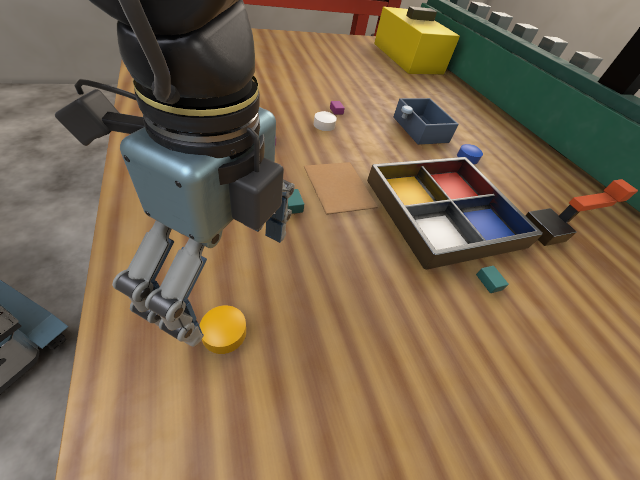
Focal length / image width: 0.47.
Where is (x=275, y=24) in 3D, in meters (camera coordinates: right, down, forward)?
(-0.355, -1.719, 2.504)

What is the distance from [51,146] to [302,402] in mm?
2309

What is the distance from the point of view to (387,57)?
4.031 ft

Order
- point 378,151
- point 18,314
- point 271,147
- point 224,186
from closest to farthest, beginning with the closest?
point 224,186, point 271,147, point 378,151, point 18,314

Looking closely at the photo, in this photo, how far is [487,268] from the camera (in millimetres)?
527

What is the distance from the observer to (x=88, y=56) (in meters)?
2.282

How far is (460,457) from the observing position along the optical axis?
1.163ft

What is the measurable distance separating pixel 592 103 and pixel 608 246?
39.1 cm

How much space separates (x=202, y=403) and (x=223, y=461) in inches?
2.47

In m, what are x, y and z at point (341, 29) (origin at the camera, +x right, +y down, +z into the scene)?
(0.184, -1.801, 2.686)

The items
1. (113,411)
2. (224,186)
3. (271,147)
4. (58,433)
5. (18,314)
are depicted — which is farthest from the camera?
(18,314)

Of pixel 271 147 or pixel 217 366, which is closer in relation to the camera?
pixel 271 147

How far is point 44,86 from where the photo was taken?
7.530ft

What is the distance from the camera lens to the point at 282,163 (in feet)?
2.204

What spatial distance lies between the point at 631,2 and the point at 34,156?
12.267 ft

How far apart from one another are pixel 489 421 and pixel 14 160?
96.23 inches

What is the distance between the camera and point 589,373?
448 mm

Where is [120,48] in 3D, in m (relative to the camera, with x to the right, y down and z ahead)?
(-0.082, -0.078, 0.129)

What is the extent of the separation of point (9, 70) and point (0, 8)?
39.3 centimetres

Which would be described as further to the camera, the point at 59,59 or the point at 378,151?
the point at 59,59

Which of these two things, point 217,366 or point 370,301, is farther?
point 370,301

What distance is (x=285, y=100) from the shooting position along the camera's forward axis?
865 millimetres

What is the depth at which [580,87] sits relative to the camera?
2.668 feet
